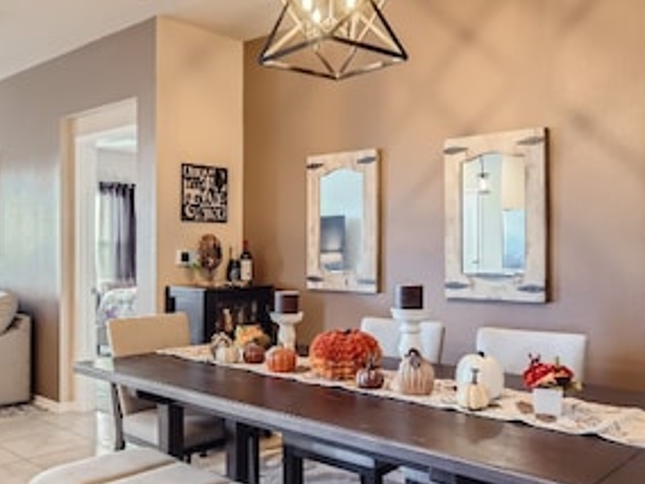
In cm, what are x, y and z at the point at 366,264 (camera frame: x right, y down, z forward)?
(27, 14, 391)

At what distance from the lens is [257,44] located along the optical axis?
4.64 m

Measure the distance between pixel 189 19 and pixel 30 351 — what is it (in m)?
2.97

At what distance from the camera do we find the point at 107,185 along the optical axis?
28.5 ft

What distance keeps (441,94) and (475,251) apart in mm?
902

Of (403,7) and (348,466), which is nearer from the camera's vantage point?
(348,466)

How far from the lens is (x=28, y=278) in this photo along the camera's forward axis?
533 cm

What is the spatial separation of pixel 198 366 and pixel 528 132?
196 centimetres

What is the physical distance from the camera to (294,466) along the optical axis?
9.33 ft

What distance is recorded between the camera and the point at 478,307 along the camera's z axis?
11.3 feet

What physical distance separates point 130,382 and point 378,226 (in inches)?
74.8

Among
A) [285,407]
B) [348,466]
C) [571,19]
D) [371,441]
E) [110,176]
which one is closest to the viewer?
[371,441]

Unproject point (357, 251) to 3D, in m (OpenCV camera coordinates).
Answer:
(0.22, 0.06, 3.96)

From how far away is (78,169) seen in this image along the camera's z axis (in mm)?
5008

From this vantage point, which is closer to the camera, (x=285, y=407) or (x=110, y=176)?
(x=285, y=407)

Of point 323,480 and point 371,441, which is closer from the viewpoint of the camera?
point 371,441

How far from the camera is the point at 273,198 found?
452 cm

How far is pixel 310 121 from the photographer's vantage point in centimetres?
430

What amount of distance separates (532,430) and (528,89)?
202cm

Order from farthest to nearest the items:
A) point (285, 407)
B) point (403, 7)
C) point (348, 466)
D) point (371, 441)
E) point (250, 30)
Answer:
point (250, 30) > point (403, 7) > point (348, 466) > point (285, 407) > point (371, 441)

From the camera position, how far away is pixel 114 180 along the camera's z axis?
878 centimetres

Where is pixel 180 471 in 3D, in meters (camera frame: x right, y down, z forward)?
(-0.48, 0.78, 2.16)

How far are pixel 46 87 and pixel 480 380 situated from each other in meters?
4.48
